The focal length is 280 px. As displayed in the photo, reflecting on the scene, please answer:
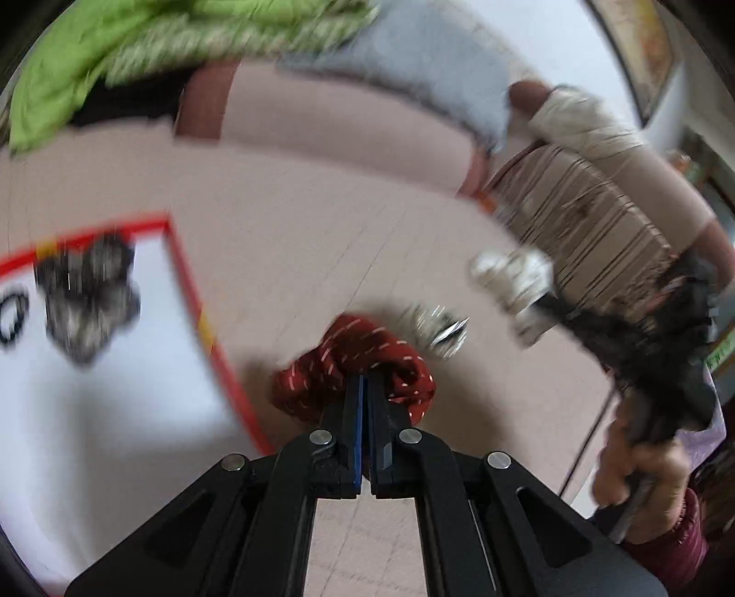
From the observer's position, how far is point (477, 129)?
62.2cm

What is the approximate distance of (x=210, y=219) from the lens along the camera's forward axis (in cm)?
26.4

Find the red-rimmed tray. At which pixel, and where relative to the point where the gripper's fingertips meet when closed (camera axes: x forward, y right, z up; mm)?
(201, 316), offset (31, -106, 29)

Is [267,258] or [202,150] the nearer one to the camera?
[267,258]

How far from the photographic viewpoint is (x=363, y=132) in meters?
0.51

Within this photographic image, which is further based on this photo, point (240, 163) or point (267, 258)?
point (240, 163)

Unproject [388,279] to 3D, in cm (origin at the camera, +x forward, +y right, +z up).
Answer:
(32.8, 2.7, 3.2)

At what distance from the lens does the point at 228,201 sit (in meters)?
0.30

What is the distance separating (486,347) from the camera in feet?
1.07

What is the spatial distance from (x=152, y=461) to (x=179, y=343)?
0.279 feet

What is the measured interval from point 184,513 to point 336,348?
9.5 cm

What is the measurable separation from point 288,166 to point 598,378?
730 mm

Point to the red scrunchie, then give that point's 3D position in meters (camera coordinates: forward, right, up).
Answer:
(356, 367), at (0.121, -0.004, -0.026)

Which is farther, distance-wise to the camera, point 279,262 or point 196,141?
point 196,141

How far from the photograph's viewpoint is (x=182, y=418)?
0.448 ft

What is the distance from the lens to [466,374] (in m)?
0.28

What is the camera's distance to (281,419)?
0.571 feet

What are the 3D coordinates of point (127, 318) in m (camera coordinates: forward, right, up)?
(0.145, -0.167, -0.008)

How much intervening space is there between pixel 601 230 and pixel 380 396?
734mm
